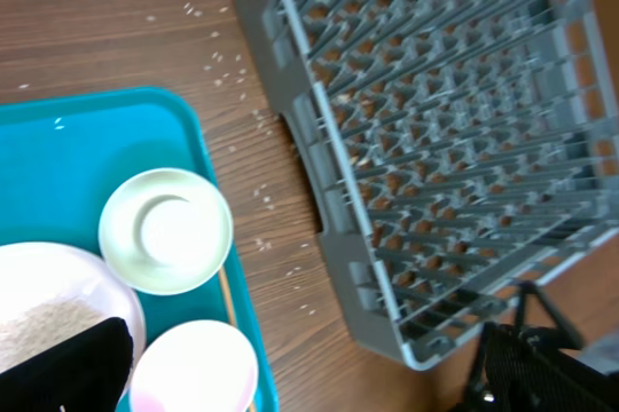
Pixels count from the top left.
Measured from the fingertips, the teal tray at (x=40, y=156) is 37.0 centimeters away.
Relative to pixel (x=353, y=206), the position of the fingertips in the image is lower.
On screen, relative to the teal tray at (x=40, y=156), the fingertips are lower.
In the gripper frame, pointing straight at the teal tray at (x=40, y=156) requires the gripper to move down.
